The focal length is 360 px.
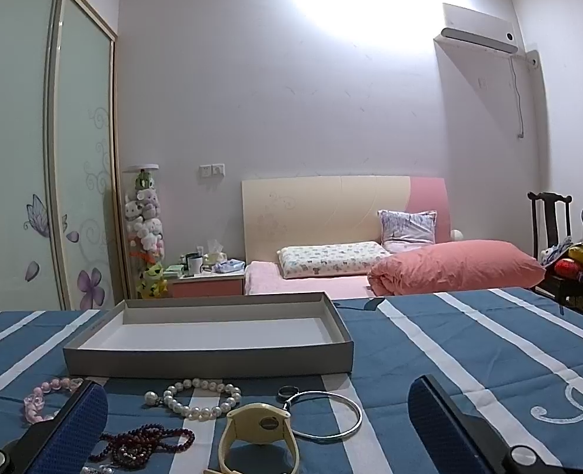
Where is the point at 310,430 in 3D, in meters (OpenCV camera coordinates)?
(0.018, 0.152, 0.260)

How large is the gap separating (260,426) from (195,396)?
4.21 inches

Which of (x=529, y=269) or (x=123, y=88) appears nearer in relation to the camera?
(x=529, y=269)

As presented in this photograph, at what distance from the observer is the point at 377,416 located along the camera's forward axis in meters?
0.273

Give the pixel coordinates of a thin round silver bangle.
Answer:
[327, 416]

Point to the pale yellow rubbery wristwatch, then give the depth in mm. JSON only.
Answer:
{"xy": [259, 451], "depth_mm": 234}

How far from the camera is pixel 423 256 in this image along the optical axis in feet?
4.570

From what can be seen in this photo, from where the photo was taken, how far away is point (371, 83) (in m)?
2.419

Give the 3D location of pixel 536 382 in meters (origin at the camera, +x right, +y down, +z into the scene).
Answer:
(0.257, 0.139, 0.289)

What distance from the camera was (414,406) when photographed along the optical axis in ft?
0.319

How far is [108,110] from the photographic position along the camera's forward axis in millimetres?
2171

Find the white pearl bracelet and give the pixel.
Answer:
(199, 399)

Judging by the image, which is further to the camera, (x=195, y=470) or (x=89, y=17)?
(x=89, y=17)

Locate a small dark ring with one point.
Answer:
[289,392]

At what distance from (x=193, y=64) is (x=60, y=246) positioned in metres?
1.549

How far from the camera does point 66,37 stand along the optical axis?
149.8cm

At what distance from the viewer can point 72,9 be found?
59.11 inches

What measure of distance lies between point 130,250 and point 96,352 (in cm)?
206.0

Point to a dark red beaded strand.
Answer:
(147,440)

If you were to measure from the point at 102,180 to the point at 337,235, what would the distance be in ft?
5.177

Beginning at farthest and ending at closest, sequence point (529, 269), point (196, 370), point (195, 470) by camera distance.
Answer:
point (529, 269) → point (196, 370) → point (195, 470)

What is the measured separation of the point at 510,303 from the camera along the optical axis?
0.546m
